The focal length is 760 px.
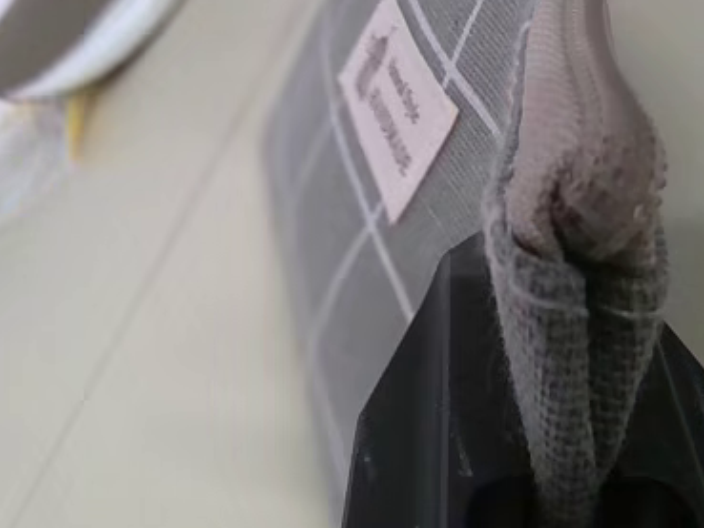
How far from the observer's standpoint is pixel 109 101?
43.2cm

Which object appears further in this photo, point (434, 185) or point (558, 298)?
point (434, 185)

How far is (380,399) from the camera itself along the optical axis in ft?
0.222

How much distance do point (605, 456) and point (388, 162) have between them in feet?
0.312

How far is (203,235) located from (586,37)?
21.6cm

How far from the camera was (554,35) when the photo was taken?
78 mm

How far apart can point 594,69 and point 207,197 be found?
23.2cm

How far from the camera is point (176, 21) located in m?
0.418

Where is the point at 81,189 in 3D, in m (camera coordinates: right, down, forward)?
(-0.135, -0.039, 0.397)

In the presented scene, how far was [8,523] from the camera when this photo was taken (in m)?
0.286

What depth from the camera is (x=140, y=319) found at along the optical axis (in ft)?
0.931

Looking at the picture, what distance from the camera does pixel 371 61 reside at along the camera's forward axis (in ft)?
0.550

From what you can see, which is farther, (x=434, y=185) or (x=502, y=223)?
(x=434, y=185)

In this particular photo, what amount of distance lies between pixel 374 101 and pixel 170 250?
0.153m

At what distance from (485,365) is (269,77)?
253 mm

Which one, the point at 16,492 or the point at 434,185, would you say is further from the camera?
the point at 16,492

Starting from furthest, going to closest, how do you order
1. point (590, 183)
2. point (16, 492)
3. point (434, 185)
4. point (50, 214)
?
point (50, 214) → point (16, 492) → point (434, 185) → point (590, 183)

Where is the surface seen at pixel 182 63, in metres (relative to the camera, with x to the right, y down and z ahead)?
(-0.084, -0.101, 0.382)

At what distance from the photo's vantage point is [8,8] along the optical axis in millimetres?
452

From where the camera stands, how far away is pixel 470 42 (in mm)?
123

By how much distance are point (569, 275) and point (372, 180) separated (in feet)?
0.318

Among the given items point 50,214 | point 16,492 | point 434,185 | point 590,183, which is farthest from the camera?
point 50,214

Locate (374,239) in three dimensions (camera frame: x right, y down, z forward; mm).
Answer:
(5, -5, 147)
